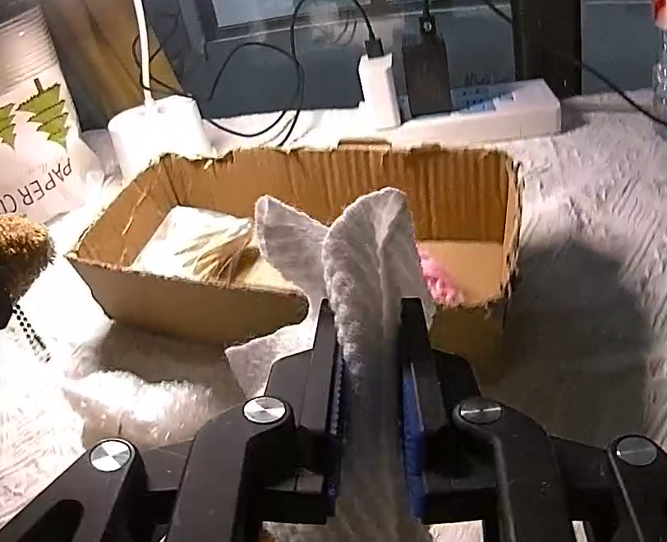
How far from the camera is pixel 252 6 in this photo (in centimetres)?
55.7

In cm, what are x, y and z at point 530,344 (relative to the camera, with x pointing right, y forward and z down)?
(10.4, 25.6, 4.2)

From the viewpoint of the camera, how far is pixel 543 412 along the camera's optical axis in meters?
0.224

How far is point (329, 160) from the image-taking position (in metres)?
0.328

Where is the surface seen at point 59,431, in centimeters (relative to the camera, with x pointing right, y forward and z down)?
(-16.7, 26.8, 10.5)

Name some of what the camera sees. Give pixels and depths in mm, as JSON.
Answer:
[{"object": "white cloth", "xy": [366, 300], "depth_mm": 110}]

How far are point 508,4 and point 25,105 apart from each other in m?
0.534

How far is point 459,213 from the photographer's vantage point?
1.040ft

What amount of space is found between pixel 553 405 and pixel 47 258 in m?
0.238

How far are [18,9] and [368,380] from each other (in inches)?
18.47

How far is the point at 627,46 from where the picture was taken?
0.488m

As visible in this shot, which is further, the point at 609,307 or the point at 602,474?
the point at 609,307

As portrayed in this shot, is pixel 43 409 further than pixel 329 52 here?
No

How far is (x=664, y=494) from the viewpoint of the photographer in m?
0.055

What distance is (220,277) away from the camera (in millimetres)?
338

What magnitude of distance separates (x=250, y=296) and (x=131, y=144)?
284 mm

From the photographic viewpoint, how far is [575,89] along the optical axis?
49.5cm

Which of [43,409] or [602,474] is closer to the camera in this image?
[602,474]
